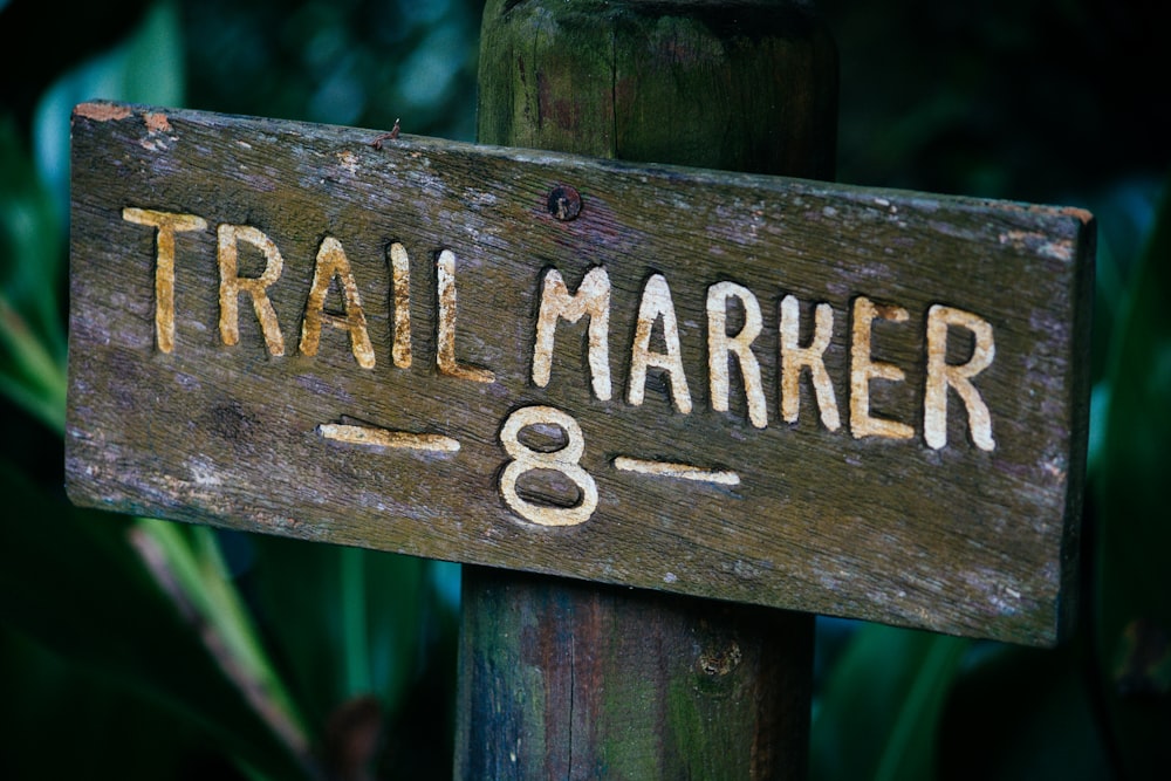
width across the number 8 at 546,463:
1.4 inches
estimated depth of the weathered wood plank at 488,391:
27.5 inches
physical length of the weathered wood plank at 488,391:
15.3 inches
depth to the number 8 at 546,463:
27.4 inches
